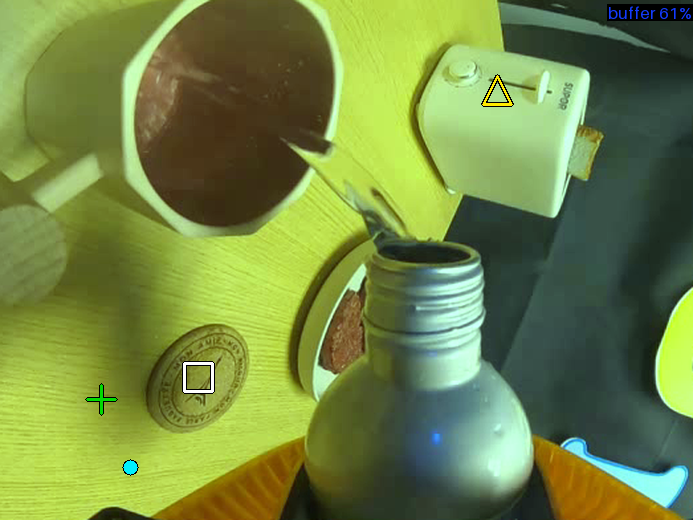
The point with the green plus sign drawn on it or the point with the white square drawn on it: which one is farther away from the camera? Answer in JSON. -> {"estimate": "point with the white square drawn on it"}
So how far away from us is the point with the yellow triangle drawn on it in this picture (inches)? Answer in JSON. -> {"estimate_in": 13.8}
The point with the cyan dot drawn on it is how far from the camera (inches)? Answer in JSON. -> {"estimate_in": 8.7}
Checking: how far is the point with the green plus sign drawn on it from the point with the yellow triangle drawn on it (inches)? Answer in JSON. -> {"estimate_in": 15.9}
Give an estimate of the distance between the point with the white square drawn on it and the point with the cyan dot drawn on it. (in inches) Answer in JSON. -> {"estimate_in": 3.4}
